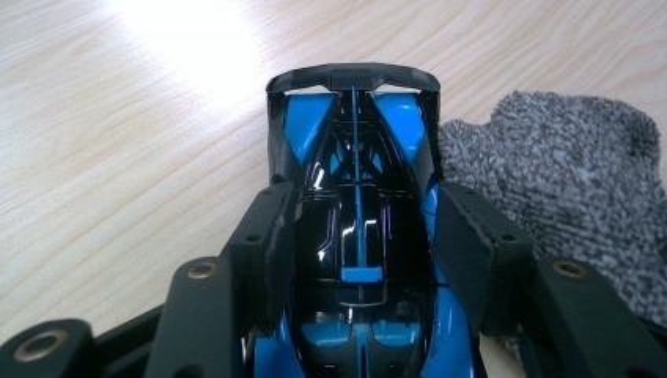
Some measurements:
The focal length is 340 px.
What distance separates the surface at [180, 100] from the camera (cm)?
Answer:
It's 17.8 cm away.
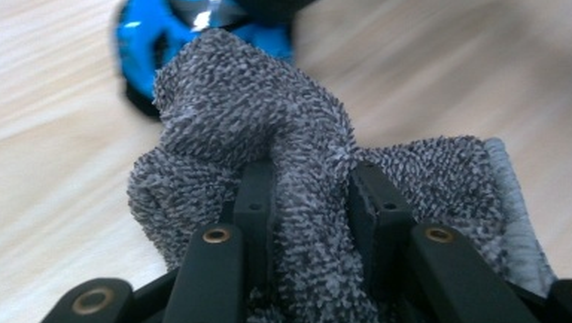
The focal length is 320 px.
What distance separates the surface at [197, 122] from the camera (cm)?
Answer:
It's 8.6 cm away.
